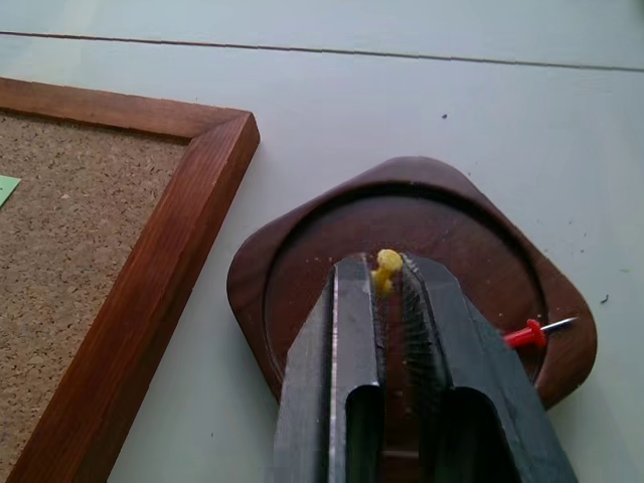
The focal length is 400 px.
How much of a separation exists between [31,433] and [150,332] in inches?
1.60

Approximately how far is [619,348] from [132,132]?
7.56 inches

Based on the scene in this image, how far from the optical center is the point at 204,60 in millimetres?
200

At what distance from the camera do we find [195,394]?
0.12 meters

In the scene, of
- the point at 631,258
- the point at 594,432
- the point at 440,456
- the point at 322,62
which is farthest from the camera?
the point at 322,62

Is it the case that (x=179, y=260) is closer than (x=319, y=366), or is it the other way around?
(x=319, y=366)

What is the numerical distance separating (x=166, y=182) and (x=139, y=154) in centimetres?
2.1

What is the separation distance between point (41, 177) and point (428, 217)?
5.95 inches

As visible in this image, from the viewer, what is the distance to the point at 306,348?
6.8 centimetres

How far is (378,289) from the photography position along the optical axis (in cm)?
9.6

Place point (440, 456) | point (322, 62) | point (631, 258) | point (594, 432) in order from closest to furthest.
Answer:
point (440, 456)
point (594, 432)
point (631, 258)
point (322, 62)

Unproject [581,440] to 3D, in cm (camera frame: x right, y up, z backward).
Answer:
(7.3, -5.5, -10.7)

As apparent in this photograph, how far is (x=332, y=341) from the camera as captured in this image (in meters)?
0.07

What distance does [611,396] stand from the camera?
0.11 m

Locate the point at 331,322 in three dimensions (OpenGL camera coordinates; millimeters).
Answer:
(3, -15, -72)

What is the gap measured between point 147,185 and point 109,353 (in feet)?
0.21

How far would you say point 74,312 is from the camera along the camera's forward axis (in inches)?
4.99

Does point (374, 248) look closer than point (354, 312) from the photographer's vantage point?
No

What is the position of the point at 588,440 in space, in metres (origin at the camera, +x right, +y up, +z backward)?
(0.075, -0.055, -0.107)

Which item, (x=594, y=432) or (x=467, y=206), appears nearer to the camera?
(x=594, y=432)

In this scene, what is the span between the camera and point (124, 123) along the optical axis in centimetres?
16.4

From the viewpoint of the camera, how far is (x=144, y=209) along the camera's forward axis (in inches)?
5.72

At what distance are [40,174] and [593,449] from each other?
21.1cm
